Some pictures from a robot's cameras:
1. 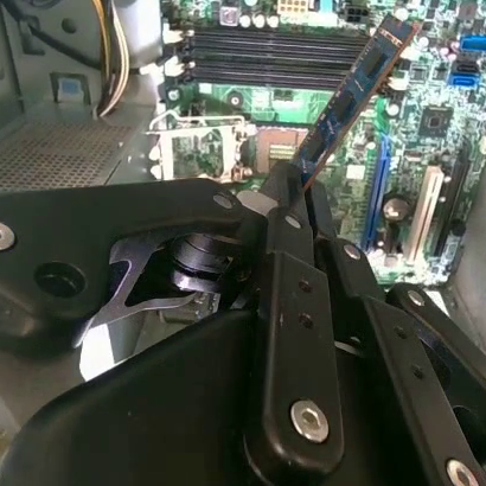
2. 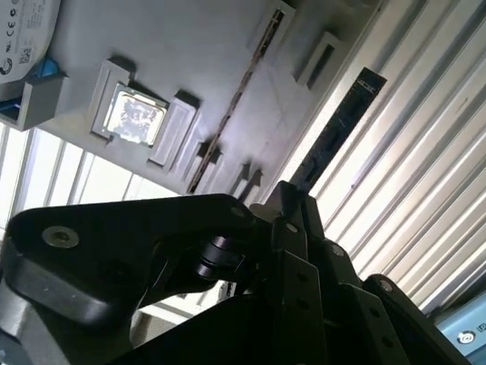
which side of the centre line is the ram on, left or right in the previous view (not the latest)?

right

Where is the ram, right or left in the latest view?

right

